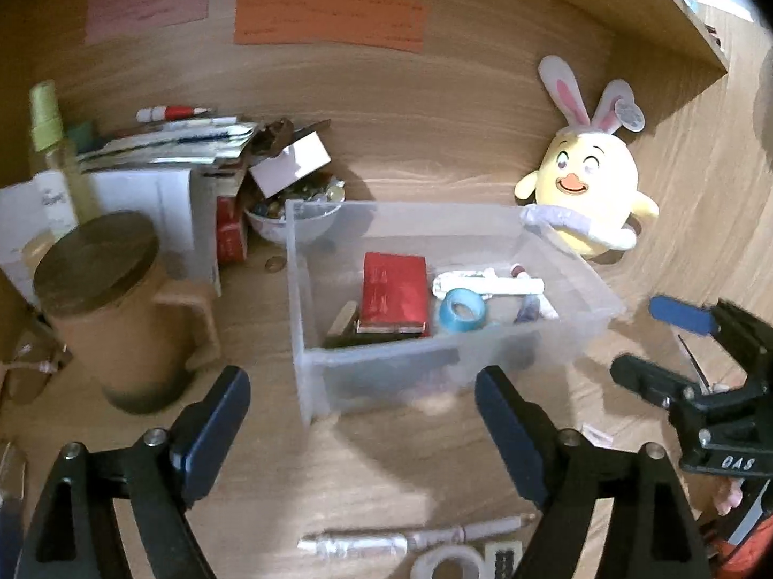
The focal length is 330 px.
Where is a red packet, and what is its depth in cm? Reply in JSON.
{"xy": [394, 305], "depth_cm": 26.5}
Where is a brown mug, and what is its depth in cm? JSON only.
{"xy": [106, 292], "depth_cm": 12.2}
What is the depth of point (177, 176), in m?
0.18
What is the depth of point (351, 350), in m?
0.16
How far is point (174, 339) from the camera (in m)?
0.18
